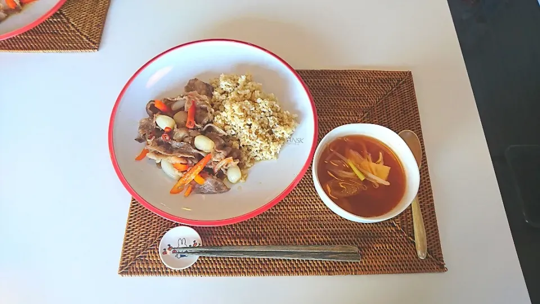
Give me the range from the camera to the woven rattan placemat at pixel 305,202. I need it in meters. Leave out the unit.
0.582

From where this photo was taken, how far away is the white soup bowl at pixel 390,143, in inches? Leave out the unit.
22.3

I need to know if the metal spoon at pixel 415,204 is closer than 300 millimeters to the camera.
No.

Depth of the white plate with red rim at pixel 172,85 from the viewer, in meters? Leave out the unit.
0.614

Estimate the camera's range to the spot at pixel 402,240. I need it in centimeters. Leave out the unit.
56.5

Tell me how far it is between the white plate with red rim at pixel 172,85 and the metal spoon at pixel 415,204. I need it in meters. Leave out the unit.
0.340

